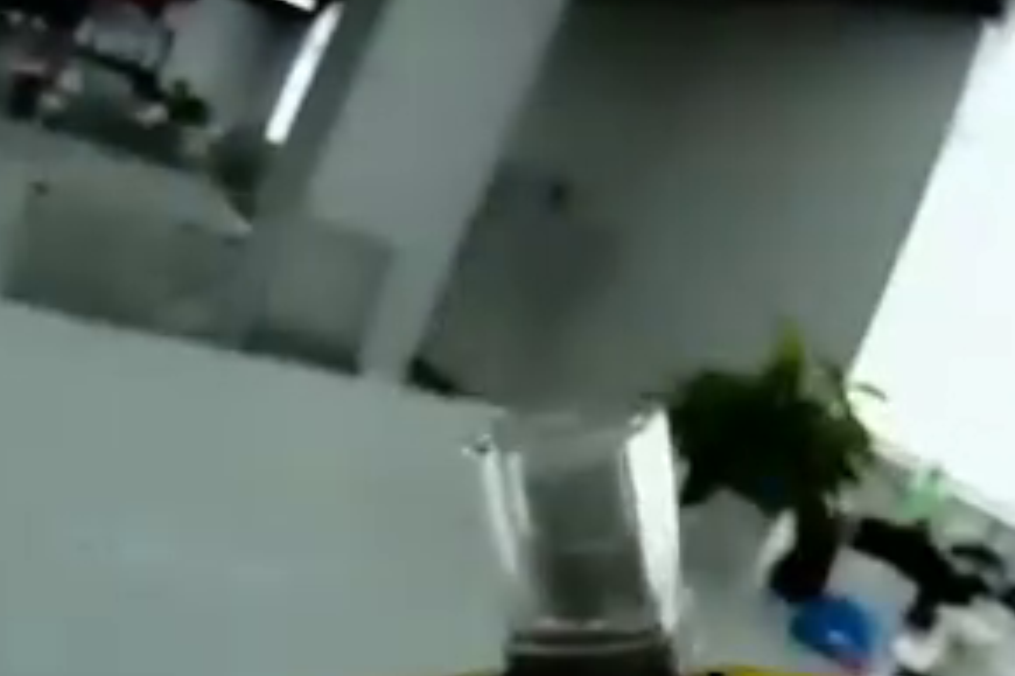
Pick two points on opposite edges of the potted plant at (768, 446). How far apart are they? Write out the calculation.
True span ≈ 29.5 cm
Endpoints: (684, 381), (839, 501)
Apparent span = √((839 - 684)² + (501 - 381)²) = 196 px
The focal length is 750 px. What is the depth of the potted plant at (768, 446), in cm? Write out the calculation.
Depth = focal length · true span / apparent span = 750 · 29.5 / 196 = 112.9 cm
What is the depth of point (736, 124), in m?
2.89
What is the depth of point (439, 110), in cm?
274.7
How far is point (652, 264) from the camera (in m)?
3.05
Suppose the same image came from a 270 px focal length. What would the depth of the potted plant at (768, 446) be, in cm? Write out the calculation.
Depth = focal length · true span / apparent span = 270 · 29.5 / 196 = 40.6 cm
